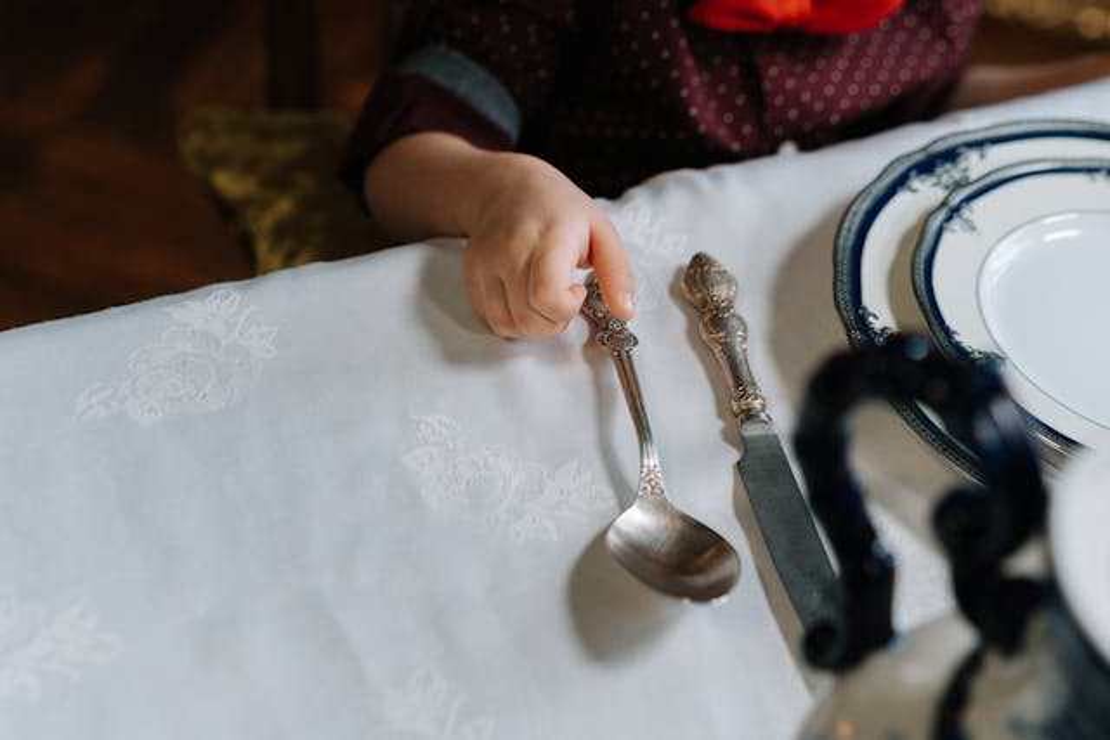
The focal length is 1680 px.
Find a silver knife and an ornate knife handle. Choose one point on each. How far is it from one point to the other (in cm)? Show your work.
Silver knife: at (762, 449), depth ≈ 75.2 cm
Ornate knife handle: at (724, 331), depth ≈ 79.5 cm
Gap across the image ≈ 5.5 cm
Depth gap = 79.5 − 75.2 = 4.3 cm
Distance = √(gap across the image² + depth gap²) = √(5.5² + 4.3²) = 7.0 cm
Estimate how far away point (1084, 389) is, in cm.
77.0
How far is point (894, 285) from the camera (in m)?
0.807
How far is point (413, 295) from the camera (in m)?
0.798
